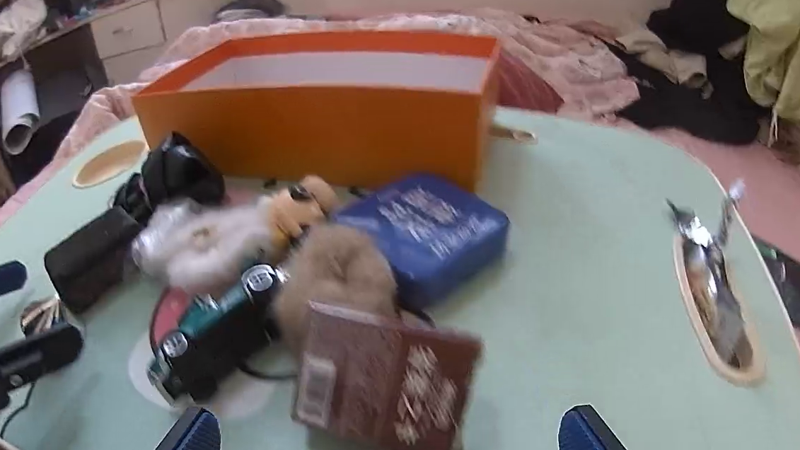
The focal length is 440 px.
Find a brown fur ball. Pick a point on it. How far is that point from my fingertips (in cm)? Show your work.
Where the fingertips would meet: at (392, 411), depth ≈ 12.9 cm
Brown fur ball: at (337, 268), depth ≈ 16.5 cm
Forward = object depth − fingertip depth = 16.5 − 12.9 = 3.6 cm
Right of the fingertips ≈ -2.0 cm
Down from the fingertips ≈ -4.5 cm
Distance = √(forward² + right² + down²) = √(3.6² + (-2.0)² + (-4.5)²) = 6.1 cm
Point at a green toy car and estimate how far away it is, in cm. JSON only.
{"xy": [221, 332], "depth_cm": 15.5}
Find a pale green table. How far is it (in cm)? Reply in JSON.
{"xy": [603, 268], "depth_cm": 20.4}
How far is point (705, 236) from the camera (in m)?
0.20
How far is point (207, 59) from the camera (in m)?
0.31
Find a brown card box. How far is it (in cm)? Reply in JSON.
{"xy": [390, 385], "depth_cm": 13.1}
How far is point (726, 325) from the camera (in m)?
0.16
